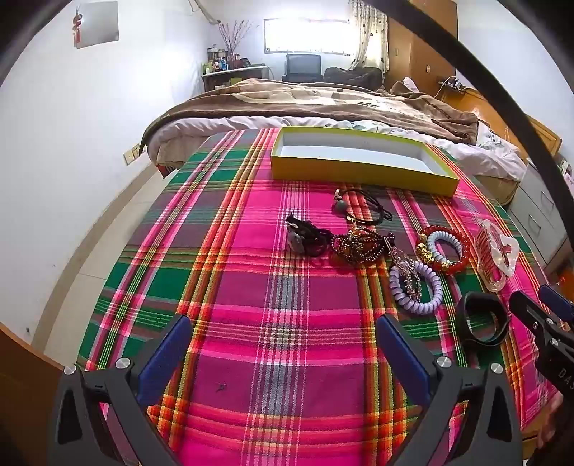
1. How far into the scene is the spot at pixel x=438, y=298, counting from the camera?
About 0.148m
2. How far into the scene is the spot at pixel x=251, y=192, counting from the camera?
About 0.265m
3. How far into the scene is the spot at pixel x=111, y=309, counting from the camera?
About 0.152m
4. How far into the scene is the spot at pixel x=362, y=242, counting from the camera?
About 0.184m
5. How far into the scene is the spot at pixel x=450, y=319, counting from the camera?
About 0.140m
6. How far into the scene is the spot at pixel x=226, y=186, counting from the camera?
About 0.277m
